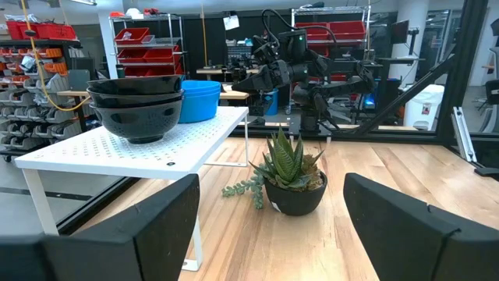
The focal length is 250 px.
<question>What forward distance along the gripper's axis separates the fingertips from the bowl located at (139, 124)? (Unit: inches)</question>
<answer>7.8 in</answer>
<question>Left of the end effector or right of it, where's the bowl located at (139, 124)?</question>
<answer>Left</answer>
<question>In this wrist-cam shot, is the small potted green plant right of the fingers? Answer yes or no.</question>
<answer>Yes</answer>
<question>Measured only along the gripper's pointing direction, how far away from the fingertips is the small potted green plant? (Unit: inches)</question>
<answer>9.4 in</answer>
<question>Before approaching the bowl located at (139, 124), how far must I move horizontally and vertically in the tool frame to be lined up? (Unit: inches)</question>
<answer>5.8 in left; 1.1 in down</answer>
